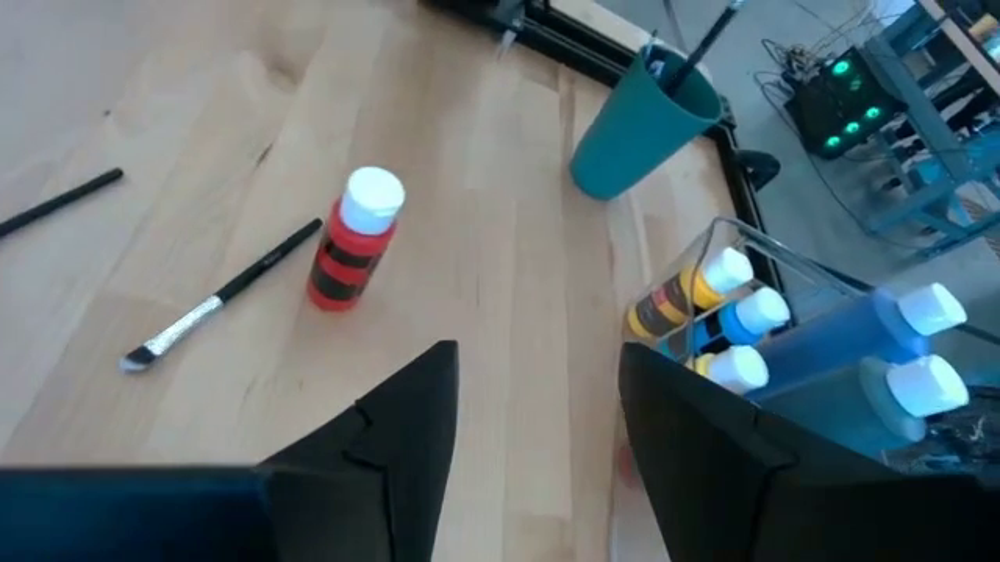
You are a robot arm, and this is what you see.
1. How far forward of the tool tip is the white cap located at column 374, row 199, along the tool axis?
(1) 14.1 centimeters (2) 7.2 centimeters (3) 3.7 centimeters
1
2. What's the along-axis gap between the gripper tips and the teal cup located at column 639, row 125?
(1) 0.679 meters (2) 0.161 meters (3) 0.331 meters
3
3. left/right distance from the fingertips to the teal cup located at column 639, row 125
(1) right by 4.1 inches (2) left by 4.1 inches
1
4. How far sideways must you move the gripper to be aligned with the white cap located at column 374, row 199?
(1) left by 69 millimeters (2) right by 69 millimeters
1
